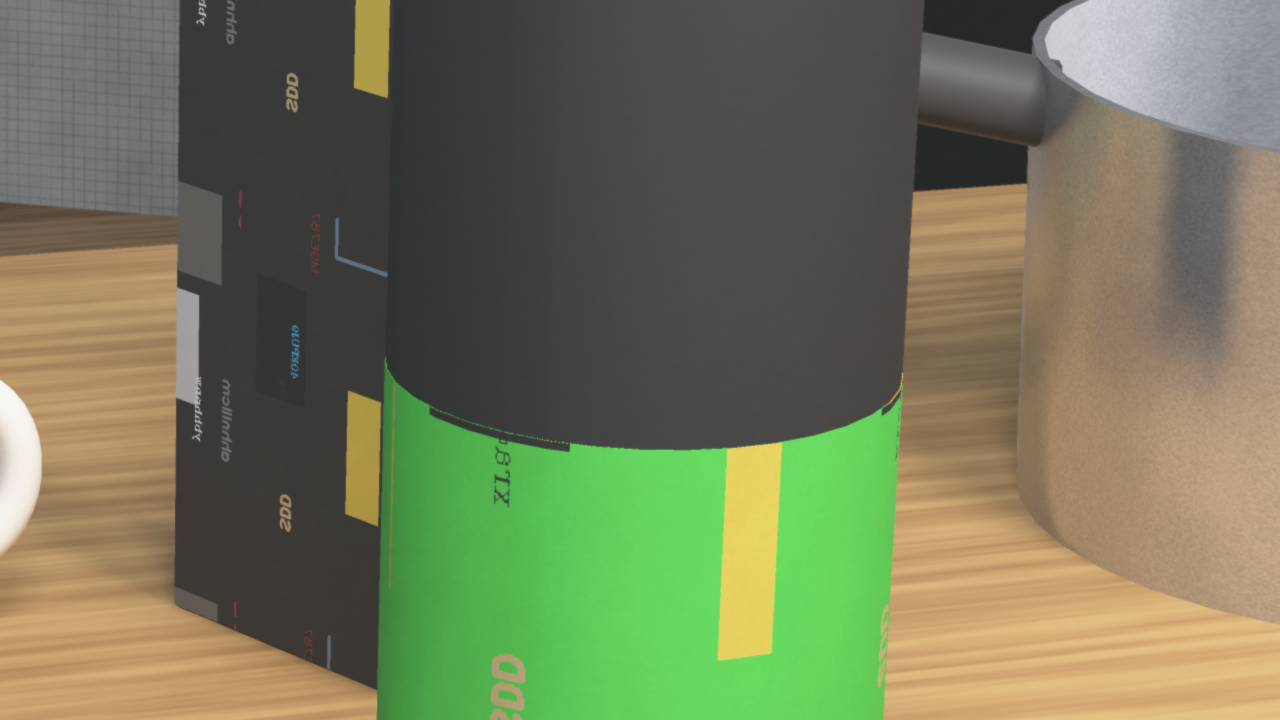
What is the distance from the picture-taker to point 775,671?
80.9 centimetres

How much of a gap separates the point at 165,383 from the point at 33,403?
0.125 ft

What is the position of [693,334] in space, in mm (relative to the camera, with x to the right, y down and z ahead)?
(9, -4, 784)

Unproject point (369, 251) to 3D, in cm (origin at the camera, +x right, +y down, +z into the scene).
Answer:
(-5.9, -2.4, 106.5)

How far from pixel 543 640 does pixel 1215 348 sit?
37.5 cm

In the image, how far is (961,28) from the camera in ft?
6.992

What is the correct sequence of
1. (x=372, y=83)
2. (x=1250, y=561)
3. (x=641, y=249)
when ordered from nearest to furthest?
1. (x=641, y=249)
2. (x=372, y=83)
3. (x=1250, y=561)

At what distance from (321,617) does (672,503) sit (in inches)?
12.62

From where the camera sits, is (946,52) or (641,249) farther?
(946,52)

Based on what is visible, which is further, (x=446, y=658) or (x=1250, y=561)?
(x=1250, y=561)

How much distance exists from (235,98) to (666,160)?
32.7 centimetres

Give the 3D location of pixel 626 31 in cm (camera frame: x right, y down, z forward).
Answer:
(-0.2, -5.2, 76.8)

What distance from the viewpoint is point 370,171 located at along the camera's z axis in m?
1.060

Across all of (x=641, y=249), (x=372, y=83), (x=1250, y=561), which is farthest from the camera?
(x=1250, y=561)

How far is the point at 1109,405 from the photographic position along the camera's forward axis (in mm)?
1172

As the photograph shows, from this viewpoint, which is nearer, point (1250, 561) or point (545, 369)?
point (545, 369)

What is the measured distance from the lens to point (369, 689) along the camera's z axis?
109.5 cm

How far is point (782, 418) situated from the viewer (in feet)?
2.606

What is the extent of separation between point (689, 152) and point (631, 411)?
4.4 cm

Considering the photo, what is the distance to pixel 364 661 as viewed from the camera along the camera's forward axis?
1.095 m

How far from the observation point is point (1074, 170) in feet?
3.844

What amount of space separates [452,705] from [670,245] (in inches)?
3.63

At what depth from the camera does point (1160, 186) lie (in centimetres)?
114.3
